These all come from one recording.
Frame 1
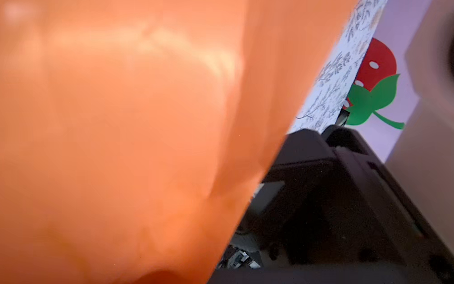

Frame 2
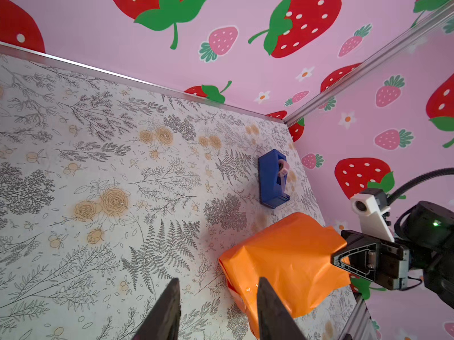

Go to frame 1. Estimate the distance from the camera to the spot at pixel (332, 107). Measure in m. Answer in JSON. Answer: {"answer_m": 0.498}
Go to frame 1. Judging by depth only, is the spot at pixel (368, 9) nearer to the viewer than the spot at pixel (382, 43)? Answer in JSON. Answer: {"answer": true}
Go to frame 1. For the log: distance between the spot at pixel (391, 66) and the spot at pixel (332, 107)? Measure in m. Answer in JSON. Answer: {"answer_m": 0.120}
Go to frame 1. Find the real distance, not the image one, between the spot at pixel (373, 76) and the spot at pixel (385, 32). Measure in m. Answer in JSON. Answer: {"answer_m": 0.068}
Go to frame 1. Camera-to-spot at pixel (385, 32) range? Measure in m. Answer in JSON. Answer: {"answer_m": 0.514}
